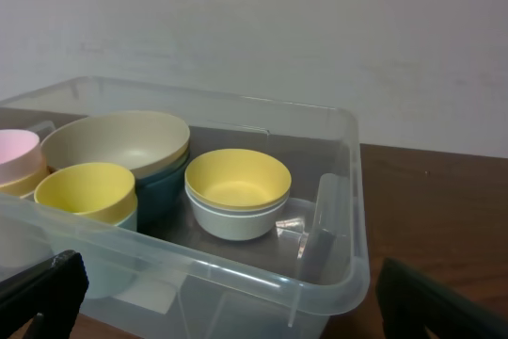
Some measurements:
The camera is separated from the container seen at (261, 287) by 143 mm.
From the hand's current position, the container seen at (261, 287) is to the right.
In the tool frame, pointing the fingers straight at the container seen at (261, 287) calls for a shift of 16 mm to the right and 39 mm down.
